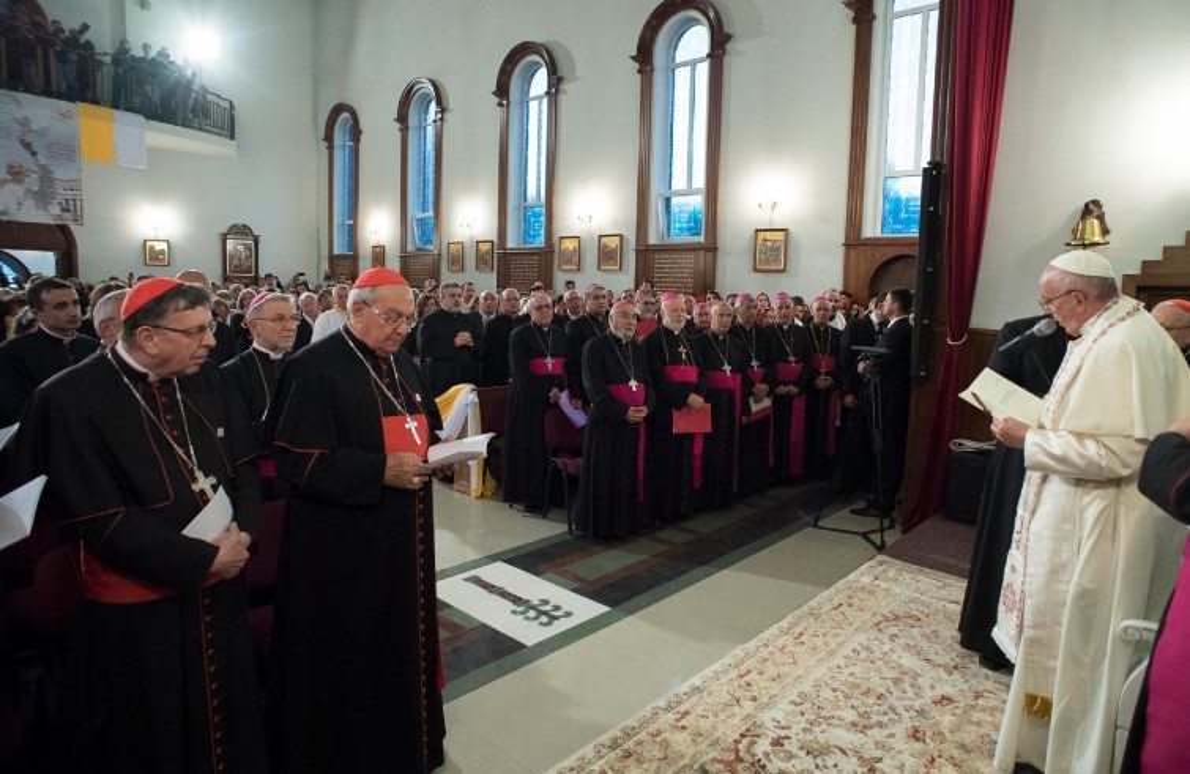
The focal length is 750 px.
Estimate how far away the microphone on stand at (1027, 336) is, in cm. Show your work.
Endpoints: (1001, 352), (1053, 318)
True size: about 30.5 cm
Size in pixels = sqrt((1053 - 1001)^2 + (352 - 318)^2) = 62 px
Distance from the camera = focal length * true size / size in pixels = 750 * 30.5 / 62 = 369.0 cm
